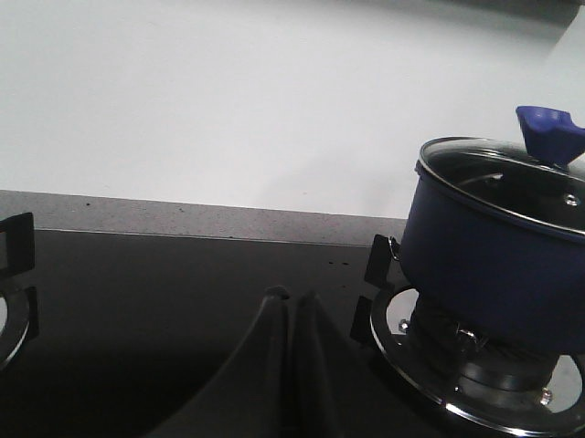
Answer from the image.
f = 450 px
- pixel (502, 358) range from camera (mm): 311
- distance camera to pixel (509, 264) (mm): 261
- depth reading for pixel (236, 131) (mm): 531
